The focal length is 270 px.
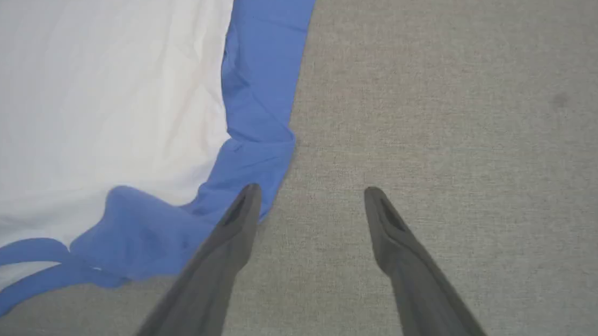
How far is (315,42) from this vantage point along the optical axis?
234 millimetres

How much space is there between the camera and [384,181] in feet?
0.670

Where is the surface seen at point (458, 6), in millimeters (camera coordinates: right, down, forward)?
(151, -153, 244)

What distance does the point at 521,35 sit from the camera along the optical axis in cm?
23.7

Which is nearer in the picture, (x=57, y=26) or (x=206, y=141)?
(x=206, y=141)

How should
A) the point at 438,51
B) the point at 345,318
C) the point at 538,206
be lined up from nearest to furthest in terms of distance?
the point at 345,318 → the point at 538,206 → the point at 438,51

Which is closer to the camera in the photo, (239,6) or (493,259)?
(493,259)

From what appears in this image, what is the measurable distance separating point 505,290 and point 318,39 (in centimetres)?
24.9

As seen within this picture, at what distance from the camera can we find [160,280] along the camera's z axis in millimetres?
191

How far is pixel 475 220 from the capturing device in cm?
19.9

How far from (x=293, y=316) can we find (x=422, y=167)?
0.147 m

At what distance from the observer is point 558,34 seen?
9.39 inches

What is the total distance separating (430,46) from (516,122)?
9.7cm

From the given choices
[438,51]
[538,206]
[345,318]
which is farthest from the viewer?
[438,51]

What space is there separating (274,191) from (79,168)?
16.0 centimetres

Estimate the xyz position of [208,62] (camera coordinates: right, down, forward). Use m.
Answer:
(-0.078, -0.090, 0.227)

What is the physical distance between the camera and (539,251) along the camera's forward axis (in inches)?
7.59

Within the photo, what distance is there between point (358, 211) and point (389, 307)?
0.224 feet

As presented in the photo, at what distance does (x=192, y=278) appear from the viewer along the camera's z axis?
0.202 ft

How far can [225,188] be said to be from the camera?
198 millimetres

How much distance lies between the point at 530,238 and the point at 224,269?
0.771ft

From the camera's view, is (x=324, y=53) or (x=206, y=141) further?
(x=324, y=53)

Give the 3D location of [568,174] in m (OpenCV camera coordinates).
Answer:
(0.220, 0.005, 0.206)
